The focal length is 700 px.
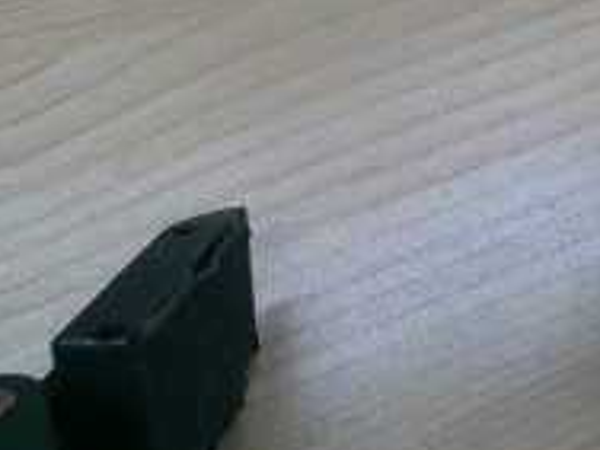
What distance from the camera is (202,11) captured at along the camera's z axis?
14.6 cm

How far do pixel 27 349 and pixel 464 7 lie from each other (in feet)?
0.332

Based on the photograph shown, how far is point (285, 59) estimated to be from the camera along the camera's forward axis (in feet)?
0.450

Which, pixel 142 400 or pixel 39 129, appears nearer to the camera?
pixel 142 400

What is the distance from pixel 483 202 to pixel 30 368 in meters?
0.076

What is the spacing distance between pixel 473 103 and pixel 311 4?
0.041m

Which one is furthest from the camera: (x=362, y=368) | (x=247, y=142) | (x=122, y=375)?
(x=247, y=142)

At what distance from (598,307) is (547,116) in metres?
0.038

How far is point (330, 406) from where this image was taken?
4.07 inches

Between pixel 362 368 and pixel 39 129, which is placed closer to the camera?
pixel 362 368

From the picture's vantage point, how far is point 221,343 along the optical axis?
0.280 ft

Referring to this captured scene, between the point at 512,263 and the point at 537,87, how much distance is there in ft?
0.124

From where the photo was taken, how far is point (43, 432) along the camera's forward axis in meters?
0.064

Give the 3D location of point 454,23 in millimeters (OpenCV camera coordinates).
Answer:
(31, -41, 136)

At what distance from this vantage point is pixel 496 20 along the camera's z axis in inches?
5.34

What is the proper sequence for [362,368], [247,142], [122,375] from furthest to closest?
[247,142] > [362,368] > [122,375]

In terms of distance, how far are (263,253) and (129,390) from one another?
52mm

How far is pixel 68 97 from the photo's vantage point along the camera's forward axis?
13.9 centimetres

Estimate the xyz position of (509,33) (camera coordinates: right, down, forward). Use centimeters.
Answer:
(4.2, -3.8, 13.4)

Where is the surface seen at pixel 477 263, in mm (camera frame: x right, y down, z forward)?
(29, 6, 111)

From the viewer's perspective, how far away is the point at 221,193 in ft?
0.407

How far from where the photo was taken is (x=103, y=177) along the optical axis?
0.129 m

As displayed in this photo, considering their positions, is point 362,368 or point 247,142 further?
point 247,142
